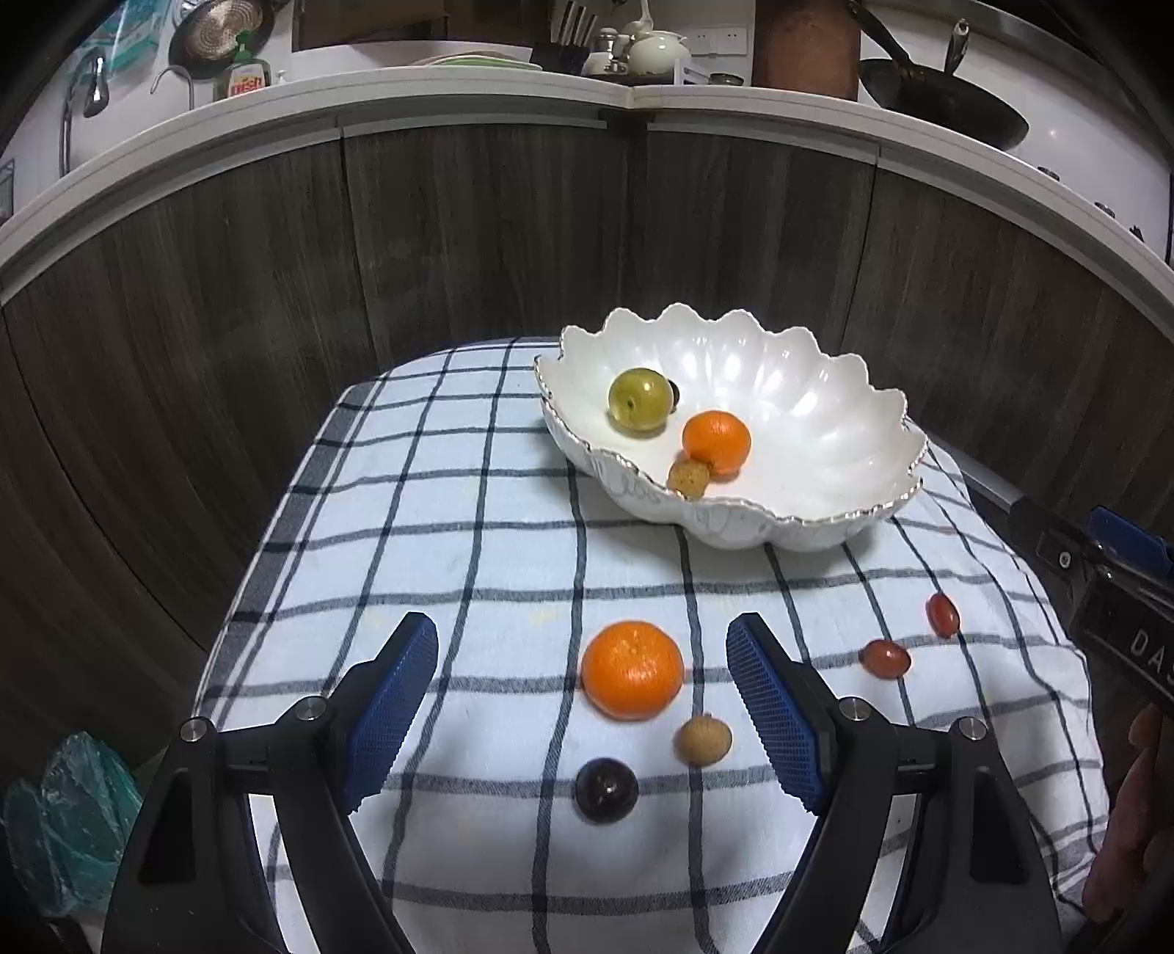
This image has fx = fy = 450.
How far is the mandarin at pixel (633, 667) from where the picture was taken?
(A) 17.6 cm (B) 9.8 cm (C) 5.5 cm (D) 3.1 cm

(A)

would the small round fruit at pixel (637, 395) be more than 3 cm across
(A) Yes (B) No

(A)

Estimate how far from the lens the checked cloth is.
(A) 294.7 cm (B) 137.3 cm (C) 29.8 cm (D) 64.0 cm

(C)

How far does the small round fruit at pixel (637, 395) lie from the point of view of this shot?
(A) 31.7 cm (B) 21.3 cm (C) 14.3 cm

(A)

